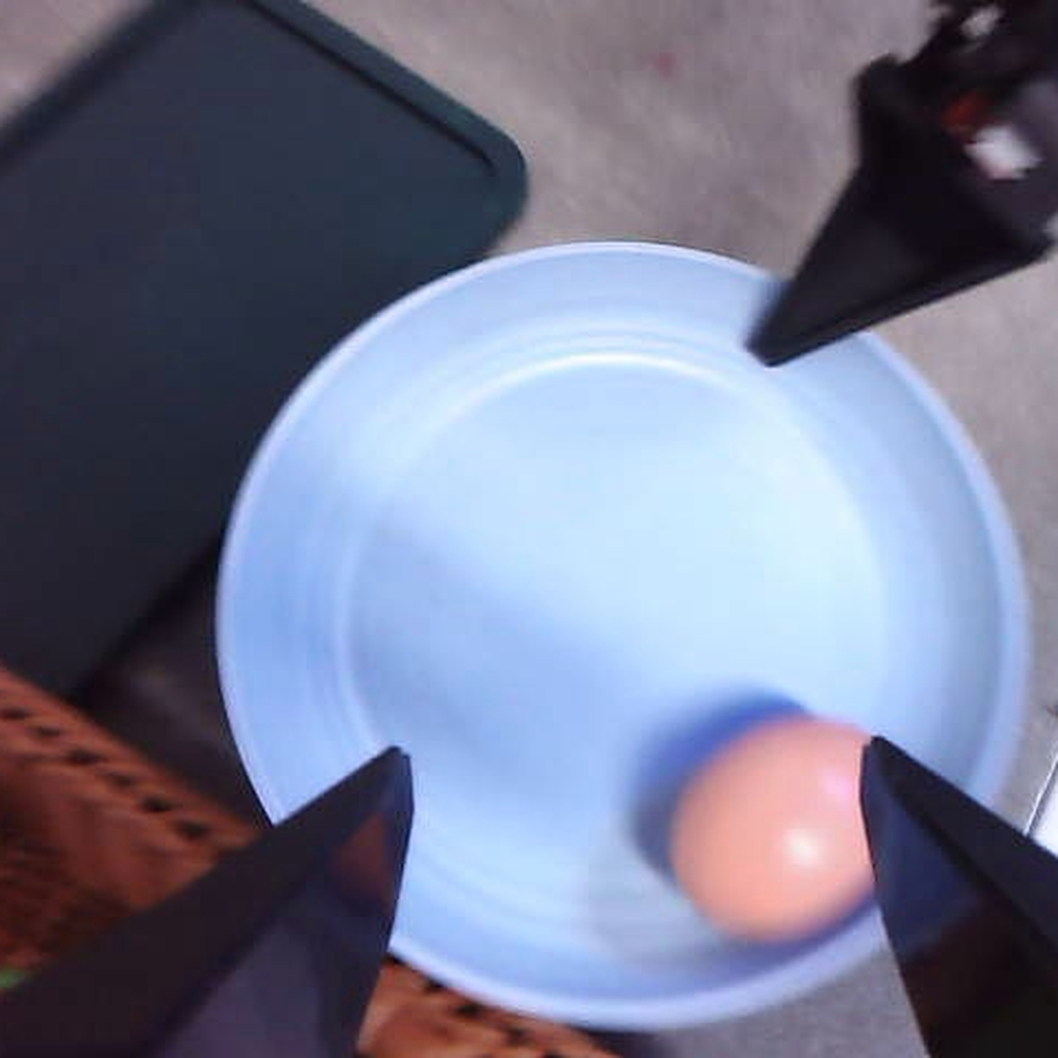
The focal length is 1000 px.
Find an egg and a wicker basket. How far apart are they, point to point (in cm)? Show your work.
Egg: pixel (768, 847), depth ≈ 24.7 cm
Wicker basket: pixel (102, 832), depth ≈ 25.2 cm
Offset across the image ≈ 16.6 cm
Depth offset = 25.2 − 24.7 = 0.5 cm
Total distance = √(offset across the image² + depth offset²) = √(16.6² + 0.5²) = 16.6 cm
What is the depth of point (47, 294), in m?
0.347
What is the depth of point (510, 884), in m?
0.264
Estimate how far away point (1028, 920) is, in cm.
8.4
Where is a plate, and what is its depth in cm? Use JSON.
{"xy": [552, 541], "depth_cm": 30.2}
